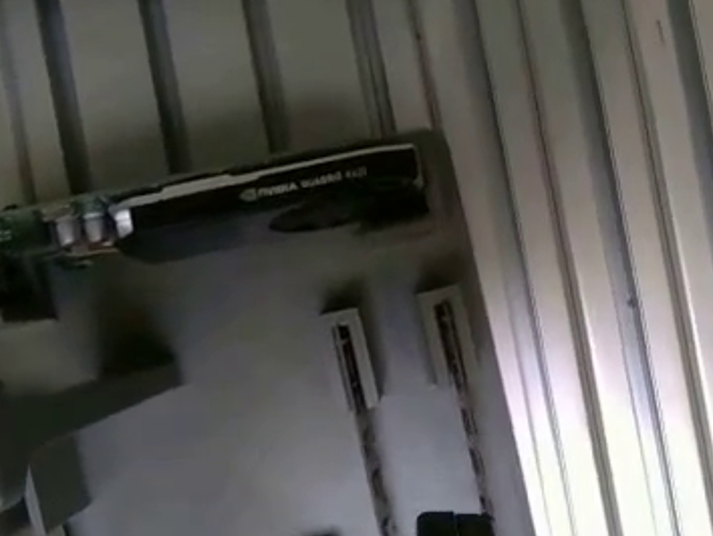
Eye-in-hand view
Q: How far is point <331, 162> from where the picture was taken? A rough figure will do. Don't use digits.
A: twenty-two centimetres
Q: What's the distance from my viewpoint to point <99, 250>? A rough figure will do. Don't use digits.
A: twenty-five centimetres
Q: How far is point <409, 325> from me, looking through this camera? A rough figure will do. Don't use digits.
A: twenty-nine centimetres
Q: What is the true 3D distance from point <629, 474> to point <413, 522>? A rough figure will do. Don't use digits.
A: eight centimetres
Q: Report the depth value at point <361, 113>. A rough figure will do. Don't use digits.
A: thirty centimetres
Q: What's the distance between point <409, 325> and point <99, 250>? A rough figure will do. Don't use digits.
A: eleven centimetres
